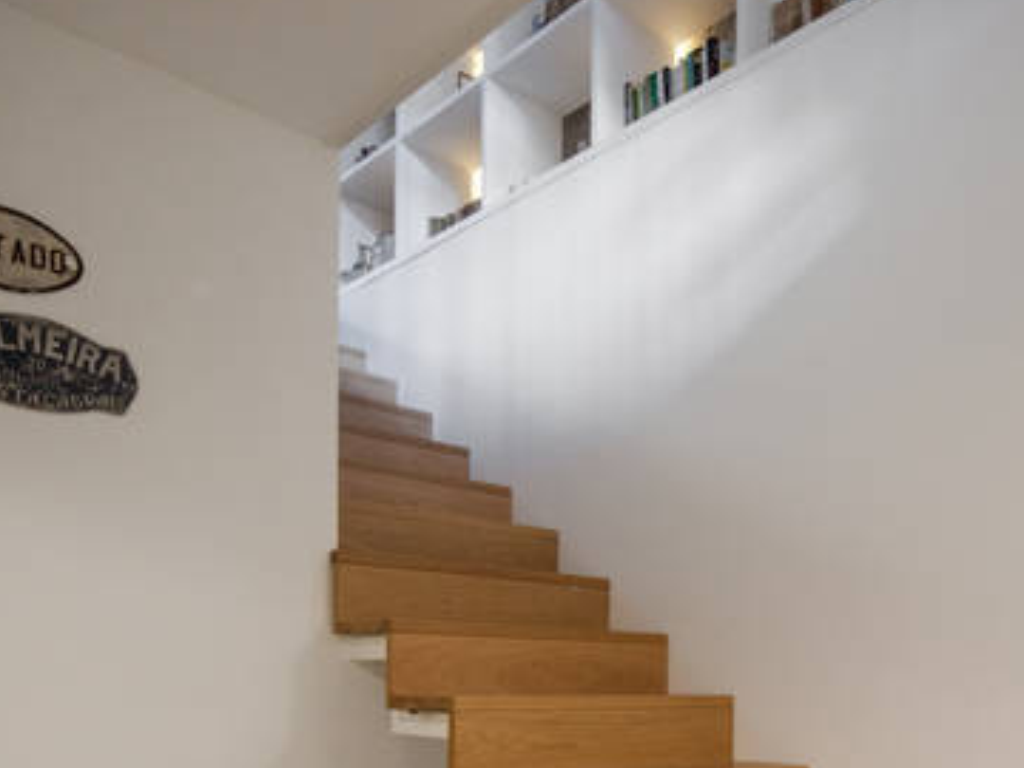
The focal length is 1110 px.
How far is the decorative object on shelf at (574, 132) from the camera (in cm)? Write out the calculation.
Edge pixels: (589, 103), (563, 161)
Actual span ~ 27.1 cm
Span in pixels = sqrt((589 - 563)**2 + (161 - 103)**2) = 64 px
Distance = focal length * actual span / span in pixels = 1110 * 27.1 / 64 = 470.0 cm
